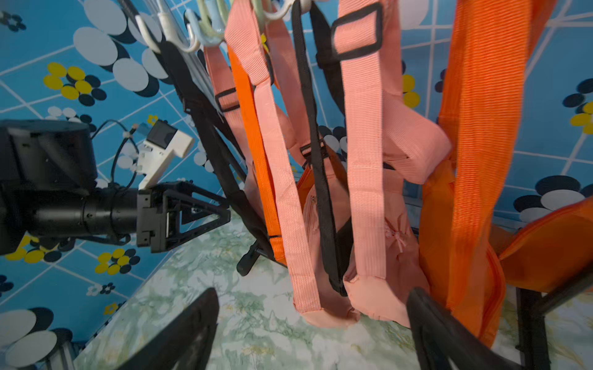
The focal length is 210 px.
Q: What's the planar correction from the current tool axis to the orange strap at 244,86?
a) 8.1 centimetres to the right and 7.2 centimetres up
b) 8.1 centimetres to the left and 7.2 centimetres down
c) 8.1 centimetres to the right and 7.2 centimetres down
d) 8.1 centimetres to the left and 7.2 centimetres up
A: d
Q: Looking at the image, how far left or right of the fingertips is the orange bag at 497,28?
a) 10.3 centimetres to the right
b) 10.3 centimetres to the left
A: a
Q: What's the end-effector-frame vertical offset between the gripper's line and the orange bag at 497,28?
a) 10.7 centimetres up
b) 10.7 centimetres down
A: a
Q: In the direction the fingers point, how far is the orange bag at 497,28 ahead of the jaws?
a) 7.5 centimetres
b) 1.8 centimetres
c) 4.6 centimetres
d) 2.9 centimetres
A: a
